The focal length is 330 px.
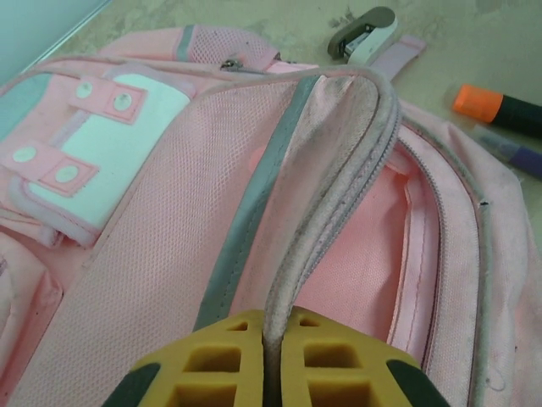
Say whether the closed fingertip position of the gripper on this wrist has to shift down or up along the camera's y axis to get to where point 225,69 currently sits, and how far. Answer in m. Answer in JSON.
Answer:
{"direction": "up", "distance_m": 0.135}

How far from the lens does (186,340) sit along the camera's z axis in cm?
7.3

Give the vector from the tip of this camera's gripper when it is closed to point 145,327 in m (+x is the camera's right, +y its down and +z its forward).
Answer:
(-0.062, 0.029, 0.070)

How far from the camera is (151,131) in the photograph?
22.4cm

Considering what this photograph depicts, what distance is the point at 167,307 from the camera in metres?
0.169

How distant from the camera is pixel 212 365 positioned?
0.243 ft

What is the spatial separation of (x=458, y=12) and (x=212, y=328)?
0.392 meters

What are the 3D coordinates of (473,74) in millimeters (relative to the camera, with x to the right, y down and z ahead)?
(189, -116, 299)

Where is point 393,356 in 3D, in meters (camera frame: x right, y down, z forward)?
(0.025, 0.031, 0.065)

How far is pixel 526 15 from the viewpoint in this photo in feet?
1.035

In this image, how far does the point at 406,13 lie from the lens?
337 millimetres

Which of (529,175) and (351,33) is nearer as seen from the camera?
(529,175)

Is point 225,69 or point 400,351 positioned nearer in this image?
point 400,351

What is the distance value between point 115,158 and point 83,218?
0.044m

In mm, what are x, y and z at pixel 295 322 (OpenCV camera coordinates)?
(7, 30, 81)

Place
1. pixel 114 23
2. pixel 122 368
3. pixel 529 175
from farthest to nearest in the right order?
pixel 114 23
pixel 529 175
pixel 122 368

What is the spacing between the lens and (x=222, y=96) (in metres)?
0.205

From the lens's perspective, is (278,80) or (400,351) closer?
(400,351)

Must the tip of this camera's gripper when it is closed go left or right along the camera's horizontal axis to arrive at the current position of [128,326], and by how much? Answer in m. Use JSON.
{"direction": "left", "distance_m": 0.071}

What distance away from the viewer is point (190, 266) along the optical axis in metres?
0.176

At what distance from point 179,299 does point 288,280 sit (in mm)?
107

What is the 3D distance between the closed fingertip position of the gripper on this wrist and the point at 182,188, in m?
0.122

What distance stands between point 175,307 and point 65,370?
58 mm

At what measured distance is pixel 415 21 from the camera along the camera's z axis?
333 mm

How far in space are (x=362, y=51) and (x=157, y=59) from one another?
18.5 centimetres

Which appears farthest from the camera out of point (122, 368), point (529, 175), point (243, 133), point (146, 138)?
point (529, 175)

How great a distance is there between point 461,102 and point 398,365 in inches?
11.02
